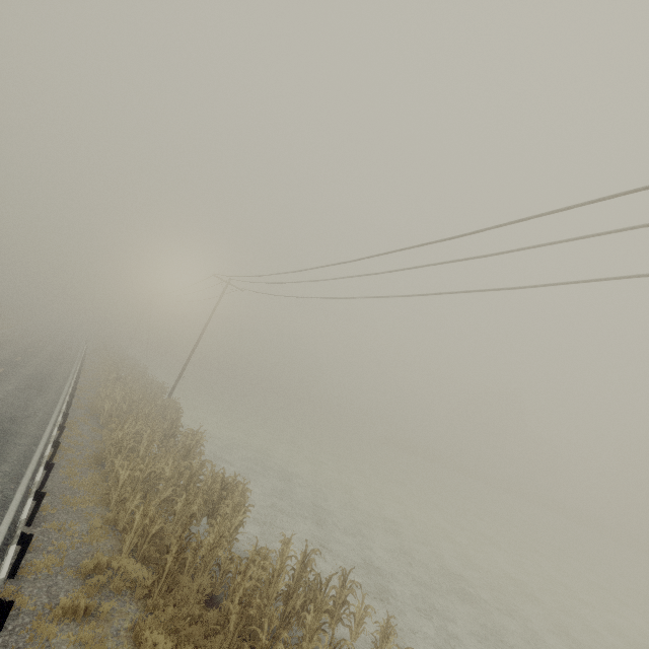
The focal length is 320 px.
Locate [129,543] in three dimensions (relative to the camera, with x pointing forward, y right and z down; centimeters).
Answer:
(902, -543, 608)

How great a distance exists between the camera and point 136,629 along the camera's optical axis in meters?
6.83

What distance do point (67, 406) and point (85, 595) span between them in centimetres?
1290

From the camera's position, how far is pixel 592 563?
2975 cm

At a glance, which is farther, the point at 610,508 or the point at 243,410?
the point at 610,508

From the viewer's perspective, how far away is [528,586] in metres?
18.4

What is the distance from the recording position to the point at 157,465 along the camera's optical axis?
13133 mm

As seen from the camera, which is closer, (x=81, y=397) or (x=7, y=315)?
(x=81, y=397)

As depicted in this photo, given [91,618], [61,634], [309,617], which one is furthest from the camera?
[309,617]

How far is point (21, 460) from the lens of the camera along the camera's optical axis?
11578 millimetres

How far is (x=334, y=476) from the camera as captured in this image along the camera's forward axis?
89.4 feet

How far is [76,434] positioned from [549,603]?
2561cm

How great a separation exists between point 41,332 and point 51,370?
2560 cm

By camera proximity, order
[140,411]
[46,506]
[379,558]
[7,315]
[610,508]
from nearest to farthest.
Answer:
[46,506], [379,558], [140,411], [7,315], [610,508]

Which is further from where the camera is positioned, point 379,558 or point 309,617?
point 379,558
